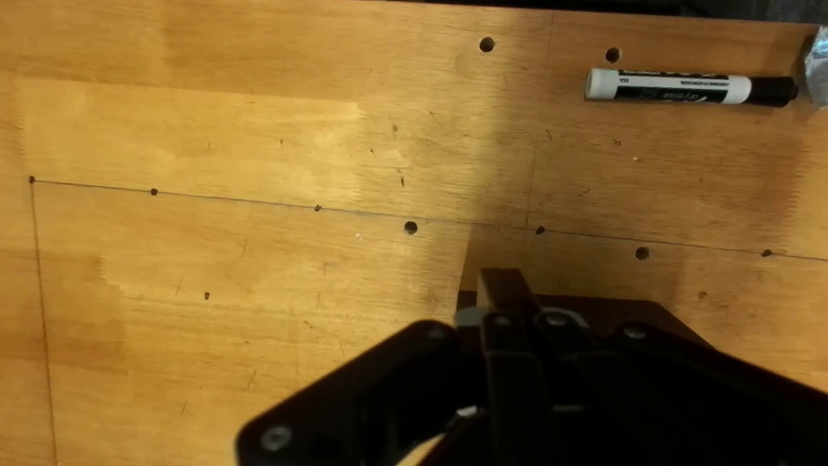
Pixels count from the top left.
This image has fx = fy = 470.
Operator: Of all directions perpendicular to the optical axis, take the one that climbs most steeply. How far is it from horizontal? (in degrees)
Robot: 12 deg
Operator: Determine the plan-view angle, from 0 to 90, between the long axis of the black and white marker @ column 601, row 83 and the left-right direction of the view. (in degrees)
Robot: 3 deg
